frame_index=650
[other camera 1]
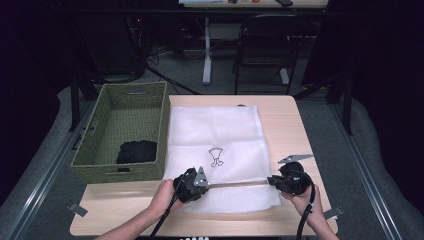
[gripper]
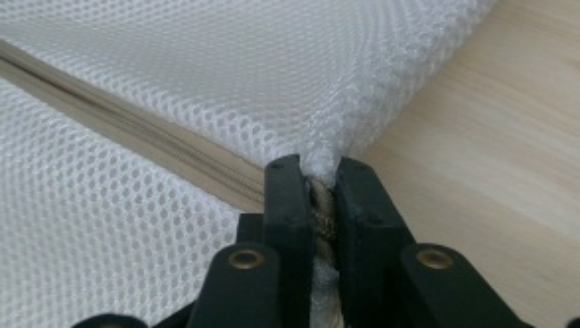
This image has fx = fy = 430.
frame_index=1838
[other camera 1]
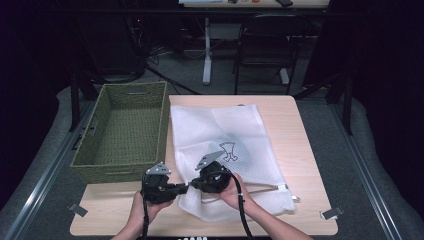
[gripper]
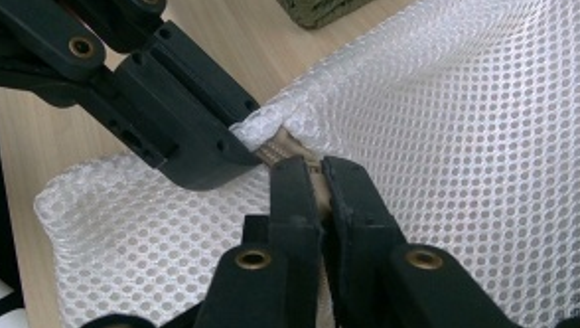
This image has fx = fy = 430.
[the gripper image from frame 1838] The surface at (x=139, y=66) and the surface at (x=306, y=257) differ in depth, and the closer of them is the surface at (x=306, y=257).
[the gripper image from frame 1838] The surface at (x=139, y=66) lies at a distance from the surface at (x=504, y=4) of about 155 mm.
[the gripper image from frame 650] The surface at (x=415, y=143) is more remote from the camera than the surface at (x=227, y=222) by 43 mm.
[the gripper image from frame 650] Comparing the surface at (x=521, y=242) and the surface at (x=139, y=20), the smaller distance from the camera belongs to the surface at (x=521, y=242).
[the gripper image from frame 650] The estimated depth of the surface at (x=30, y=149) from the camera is 168 mm.
